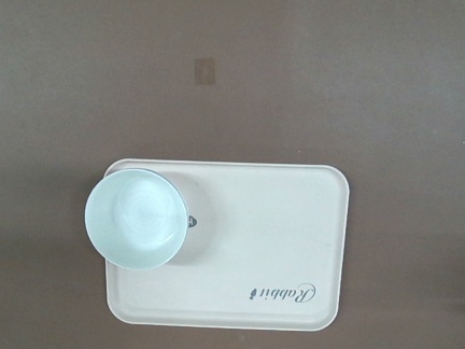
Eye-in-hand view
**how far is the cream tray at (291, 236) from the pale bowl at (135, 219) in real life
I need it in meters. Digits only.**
0.199

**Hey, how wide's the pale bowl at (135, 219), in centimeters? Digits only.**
11.7

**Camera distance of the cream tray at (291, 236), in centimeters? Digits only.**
53.6

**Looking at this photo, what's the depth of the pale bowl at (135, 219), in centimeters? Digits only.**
52.2

